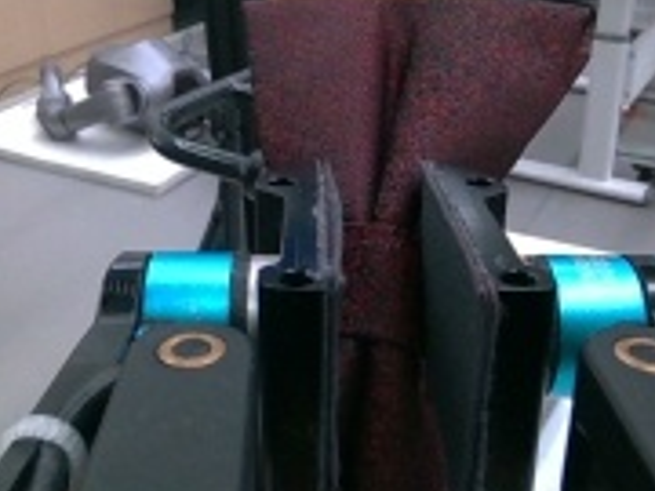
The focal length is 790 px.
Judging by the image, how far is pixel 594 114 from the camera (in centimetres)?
190.3

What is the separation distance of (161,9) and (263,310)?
3.440 metres

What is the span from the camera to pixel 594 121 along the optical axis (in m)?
1.912

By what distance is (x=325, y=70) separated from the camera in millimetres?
119

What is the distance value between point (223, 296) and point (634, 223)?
6.177 feet

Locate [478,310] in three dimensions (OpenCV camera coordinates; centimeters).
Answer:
(1.5, 0.7, 8.1)

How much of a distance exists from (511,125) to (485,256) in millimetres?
40

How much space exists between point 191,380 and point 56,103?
2.428m

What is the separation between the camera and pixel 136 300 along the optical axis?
8.6 cm

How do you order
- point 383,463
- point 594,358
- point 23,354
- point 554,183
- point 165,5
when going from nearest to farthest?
1. point 594,358
2. point 383,463
3. point 23,354
4. point 554,183
5. point 165,5

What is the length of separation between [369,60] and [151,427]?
7.2cm

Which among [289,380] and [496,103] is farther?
[496,103]

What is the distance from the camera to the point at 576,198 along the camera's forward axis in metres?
1.943

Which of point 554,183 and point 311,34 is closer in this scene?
point 311,34

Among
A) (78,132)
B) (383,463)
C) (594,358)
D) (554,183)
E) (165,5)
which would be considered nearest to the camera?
(594,358)

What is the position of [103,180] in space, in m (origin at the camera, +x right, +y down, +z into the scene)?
(-0.612, -0.179, 2.128)

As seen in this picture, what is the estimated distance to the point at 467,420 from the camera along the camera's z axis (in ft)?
0.279

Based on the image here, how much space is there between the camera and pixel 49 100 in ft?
7.696

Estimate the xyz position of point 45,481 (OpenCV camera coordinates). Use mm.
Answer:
(-23, 19, 64)

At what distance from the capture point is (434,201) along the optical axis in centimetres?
10.1

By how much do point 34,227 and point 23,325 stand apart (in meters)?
0.432

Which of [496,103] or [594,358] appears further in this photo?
[496,103]

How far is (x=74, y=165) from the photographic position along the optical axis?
2.167m
